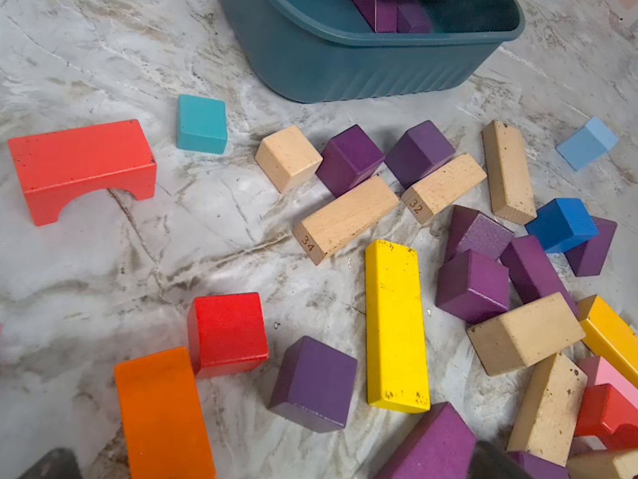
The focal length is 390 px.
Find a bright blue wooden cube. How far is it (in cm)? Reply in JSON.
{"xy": [564, 227], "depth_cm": 27.9}
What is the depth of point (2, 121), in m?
0.20
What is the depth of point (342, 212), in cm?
23.2
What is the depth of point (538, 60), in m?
0.44
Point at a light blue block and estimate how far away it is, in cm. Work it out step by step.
Location: (202, 114)
Opposite edges: (201, 151), (203, 97)
Apparent size = √((203 − 201)² + (151 − 97)²) = 54 px
True size ≈ 3.1 cm
Depth = focal length × true size / apparent size = 390 × 3.1 / 54 = 22.4 cm
